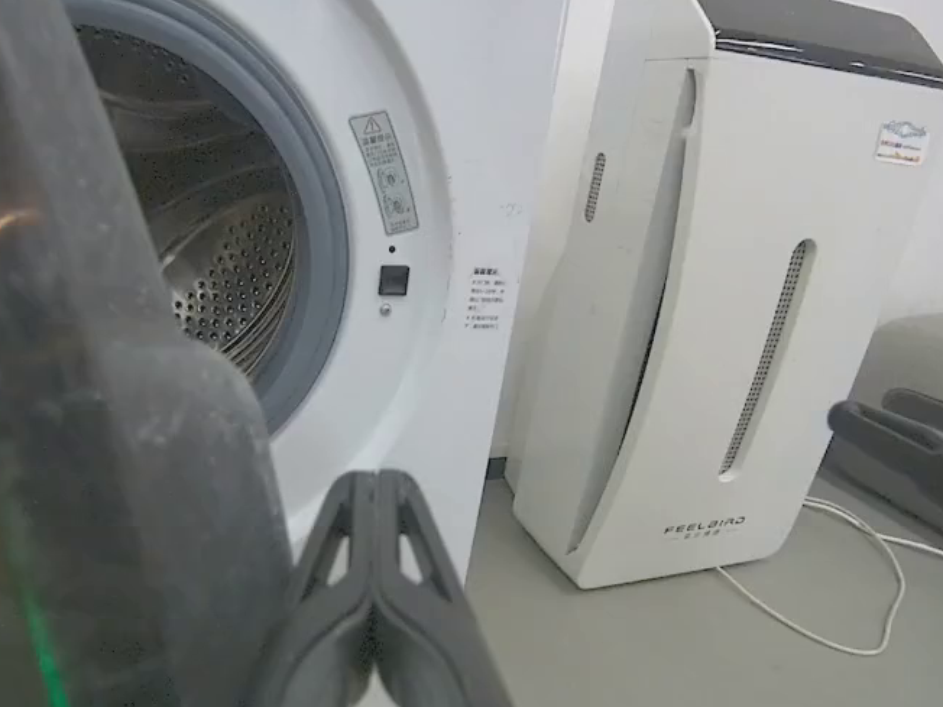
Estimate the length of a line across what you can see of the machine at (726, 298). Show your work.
Physical size ~ 41.5 cm
Endpoints: (563, 257), (869, 334)
Apparent size = sqrt((869 - 563)**2 + (334 - 257)**2) = 316 px
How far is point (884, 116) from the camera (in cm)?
77.8
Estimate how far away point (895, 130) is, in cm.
79.2
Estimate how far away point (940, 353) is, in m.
1.197
